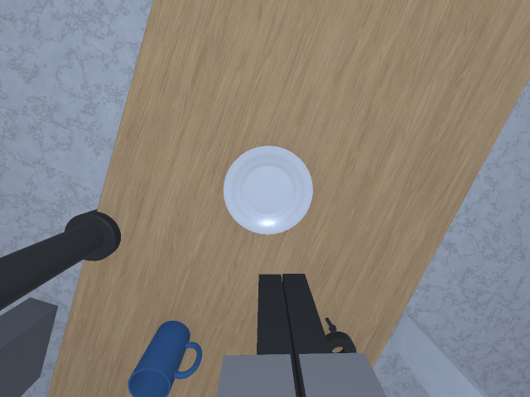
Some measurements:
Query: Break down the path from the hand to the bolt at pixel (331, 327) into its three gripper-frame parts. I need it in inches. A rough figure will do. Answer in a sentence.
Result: The TCP reaches the bolt at pixel (331, 327) after a tool-frame translation of 5 inches to the right, 11 inches down and 11 inches forward.
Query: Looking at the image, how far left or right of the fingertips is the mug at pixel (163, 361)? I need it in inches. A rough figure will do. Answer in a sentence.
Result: Laterally, the mug at pixel (163, 361) lies away from the gripper tips by 7 inches to the left.
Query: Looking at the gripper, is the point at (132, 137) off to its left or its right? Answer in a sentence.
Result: Relative to the gripper, the point at (132, 137) is on the left.
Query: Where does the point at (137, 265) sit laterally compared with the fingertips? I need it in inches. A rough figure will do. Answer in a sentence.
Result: To be in line with the point at (137, 265), the fingertips should slide 10 inches to the left.
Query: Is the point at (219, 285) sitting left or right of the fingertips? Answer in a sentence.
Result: In this image, the point at (219, 285) sits on the gripper's left.
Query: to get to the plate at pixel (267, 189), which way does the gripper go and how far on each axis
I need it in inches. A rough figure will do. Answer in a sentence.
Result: Getting the fingertips onto the plate at pixel (267, 189) requires moving 0 inches to the left, 0 inches up and 12 inches forward.
